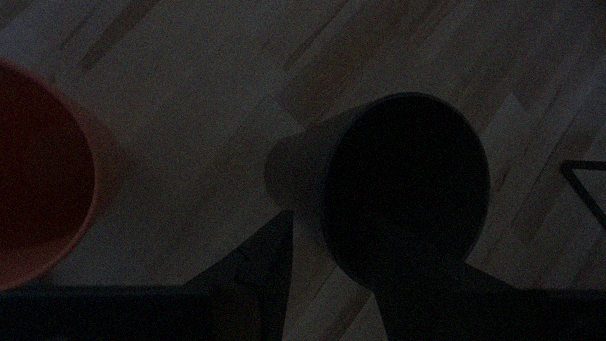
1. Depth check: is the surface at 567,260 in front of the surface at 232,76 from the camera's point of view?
no
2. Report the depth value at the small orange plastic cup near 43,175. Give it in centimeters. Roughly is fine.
18 cm
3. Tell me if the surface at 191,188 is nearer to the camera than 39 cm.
yes
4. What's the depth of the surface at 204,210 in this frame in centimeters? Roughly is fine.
22 cm
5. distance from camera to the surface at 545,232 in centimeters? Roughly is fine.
34 cm
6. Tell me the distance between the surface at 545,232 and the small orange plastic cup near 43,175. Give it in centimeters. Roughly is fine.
46 cm
